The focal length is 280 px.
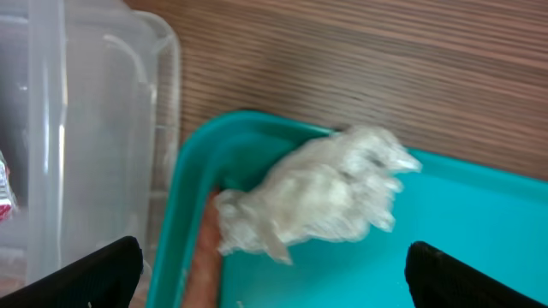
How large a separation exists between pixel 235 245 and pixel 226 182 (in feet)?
0.158

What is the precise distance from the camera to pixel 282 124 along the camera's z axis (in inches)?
6.87

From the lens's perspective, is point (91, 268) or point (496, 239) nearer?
point (91, 268)

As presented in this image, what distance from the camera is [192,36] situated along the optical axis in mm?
190

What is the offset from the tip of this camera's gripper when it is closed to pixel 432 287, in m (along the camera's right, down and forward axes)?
(0.047, 0.005, -0.015)

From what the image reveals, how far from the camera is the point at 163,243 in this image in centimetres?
18.6

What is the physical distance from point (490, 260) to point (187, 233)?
0.209 metres

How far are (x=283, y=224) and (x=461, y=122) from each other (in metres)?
0.136

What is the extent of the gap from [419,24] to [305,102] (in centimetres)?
9.0

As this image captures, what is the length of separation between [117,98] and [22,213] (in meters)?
0.114

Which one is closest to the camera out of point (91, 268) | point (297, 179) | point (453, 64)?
point (91, 268)

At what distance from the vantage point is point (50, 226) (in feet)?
0.665

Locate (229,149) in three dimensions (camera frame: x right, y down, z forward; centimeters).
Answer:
(-3.1, -0.4, 19.1)

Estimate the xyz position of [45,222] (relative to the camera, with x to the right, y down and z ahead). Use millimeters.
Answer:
(-169, 50, 202)

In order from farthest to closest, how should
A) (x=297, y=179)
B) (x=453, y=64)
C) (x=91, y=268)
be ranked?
(x=453, y=64), (x=297, y=179), (x=91, y=268)

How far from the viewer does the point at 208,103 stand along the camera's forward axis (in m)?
0.192

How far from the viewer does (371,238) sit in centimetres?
19.1

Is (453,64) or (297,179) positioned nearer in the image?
(297,179)

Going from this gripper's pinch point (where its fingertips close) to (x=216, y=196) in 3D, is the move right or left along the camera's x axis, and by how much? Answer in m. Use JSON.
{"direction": "left", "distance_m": 0.037}

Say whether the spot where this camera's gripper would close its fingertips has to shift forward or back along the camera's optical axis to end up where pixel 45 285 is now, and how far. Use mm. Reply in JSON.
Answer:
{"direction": "back", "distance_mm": 34}

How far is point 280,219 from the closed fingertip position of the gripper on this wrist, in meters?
0.059

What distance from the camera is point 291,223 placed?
15.5 centimetres

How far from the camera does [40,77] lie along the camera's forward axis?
19.2cm

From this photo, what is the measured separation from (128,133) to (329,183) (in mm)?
142

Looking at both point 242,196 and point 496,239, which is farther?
point 496,239

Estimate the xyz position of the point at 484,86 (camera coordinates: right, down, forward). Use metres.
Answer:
(0.137, -0.045, 0.181)

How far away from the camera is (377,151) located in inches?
5.91
